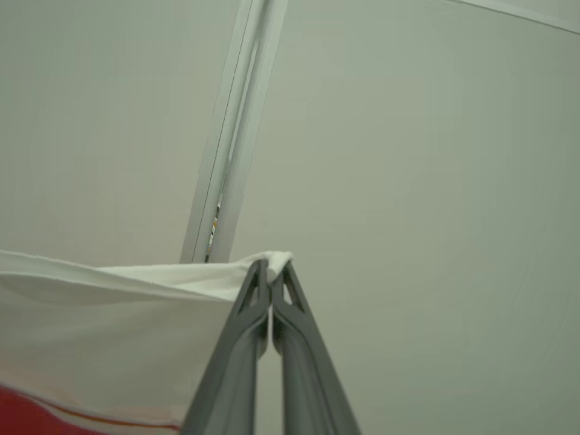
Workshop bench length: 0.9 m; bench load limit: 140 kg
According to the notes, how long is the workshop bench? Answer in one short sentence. The workshop bench is 0.9 m long.
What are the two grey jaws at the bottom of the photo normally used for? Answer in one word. Gripping
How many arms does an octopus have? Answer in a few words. It has eight arms
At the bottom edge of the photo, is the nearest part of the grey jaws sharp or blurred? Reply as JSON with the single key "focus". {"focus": "blurred"}
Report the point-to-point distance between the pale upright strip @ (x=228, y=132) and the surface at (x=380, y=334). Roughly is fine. 41 centimetres
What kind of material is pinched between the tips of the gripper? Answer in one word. Fabric
